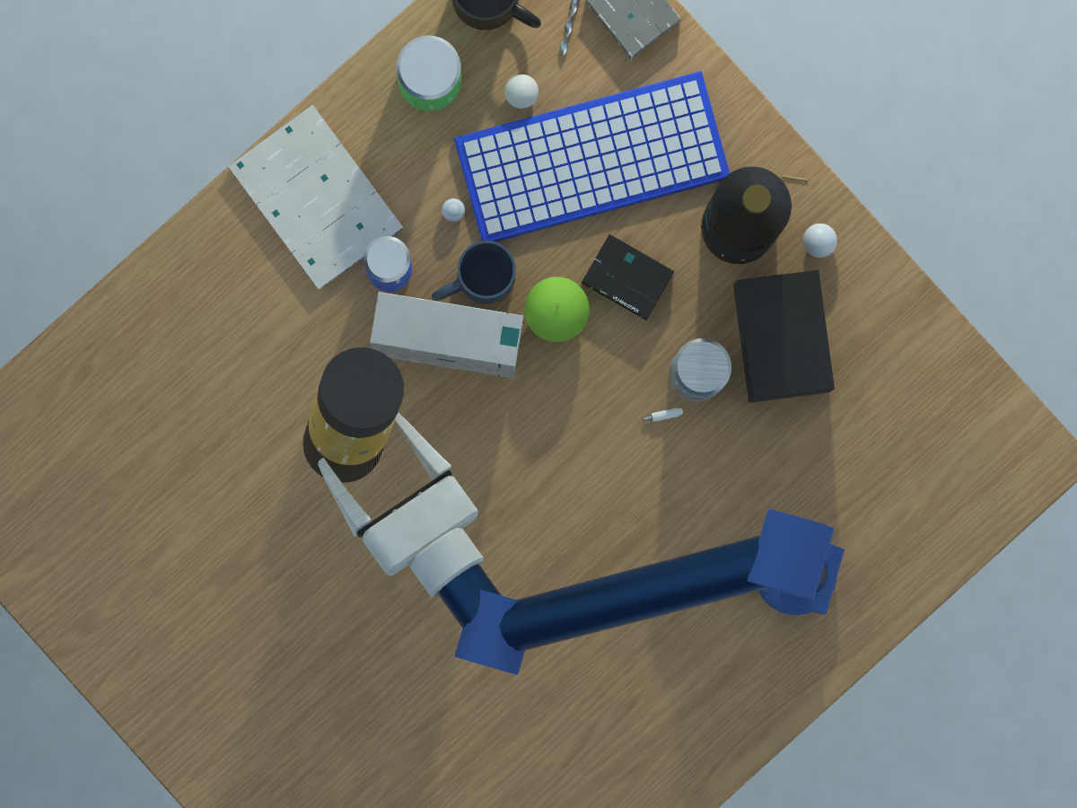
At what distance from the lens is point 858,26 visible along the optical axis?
552.5 cm

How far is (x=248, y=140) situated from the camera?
5.503 m

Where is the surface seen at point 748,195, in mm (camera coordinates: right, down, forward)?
(230, -228, 4269)

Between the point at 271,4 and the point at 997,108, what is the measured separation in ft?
3.403

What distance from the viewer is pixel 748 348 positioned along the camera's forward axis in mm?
4500

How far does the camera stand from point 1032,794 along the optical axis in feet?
17.939

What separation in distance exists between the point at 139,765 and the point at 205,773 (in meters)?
0.936

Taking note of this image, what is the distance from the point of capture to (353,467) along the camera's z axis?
13.892ft

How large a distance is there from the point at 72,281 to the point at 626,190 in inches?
47.12

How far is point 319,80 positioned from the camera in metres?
5.509

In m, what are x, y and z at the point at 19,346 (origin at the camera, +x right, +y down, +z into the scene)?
(-0.729, -0.080, 5.482)

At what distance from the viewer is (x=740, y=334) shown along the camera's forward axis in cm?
455.3

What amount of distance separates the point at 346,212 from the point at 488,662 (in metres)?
0.661

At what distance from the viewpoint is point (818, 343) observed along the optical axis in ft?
14.769

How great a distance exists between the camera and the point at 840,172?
551.3cm

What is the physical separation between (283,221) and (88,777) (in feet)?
3.943

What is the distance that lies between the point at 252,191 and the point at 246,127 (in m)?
0.958

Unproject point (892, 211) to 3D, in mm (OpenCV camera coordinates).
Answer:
(500, -272, 5511)
